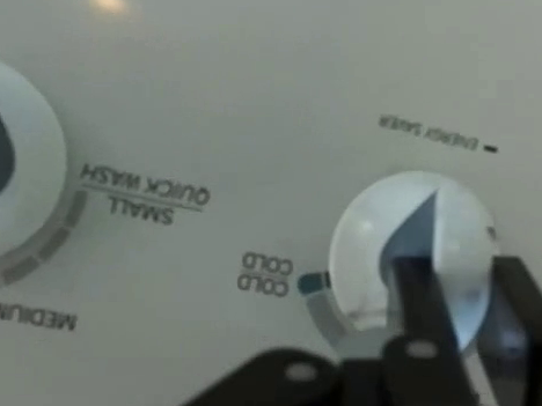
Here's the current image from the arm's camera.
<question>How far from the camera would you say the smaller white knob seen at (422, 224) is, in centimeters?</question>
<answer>17.7 centimeters.</answer>
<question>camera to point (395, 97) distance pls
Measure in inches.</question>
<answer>7.4 inches.</answer>
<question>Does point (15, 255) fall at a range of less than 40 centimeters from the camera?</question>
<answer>Yep.</answer>
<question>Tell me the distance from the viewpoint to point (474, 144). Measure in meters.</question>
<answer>0.193 meters.</answer>
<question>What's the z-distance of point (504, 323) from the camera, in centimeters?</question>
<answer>14.6 centimeters.</answer>
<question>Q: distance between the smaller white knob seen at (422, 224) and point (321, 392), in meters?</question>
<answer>0.070 meters.</answer>
